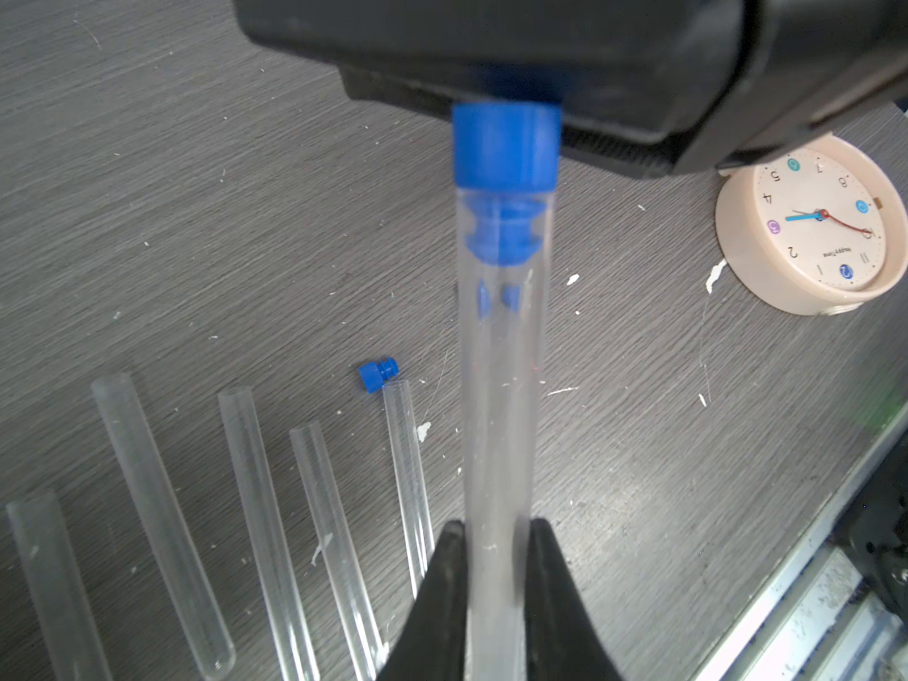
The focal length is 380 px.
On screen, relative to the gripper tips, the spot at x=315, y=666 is lower.
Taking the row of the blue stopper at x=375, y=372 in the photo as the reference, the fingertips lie below it.
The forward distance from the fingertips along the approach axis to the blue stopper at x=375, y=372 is 4.9 in.
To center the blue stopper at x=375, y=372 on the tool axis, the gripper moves 2.5 in to the left and 1.3 in down.
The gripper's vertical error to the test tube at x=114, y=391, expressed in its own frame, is 1.3 in down.
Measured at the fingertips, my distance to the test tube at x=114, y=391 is 9.1 in.
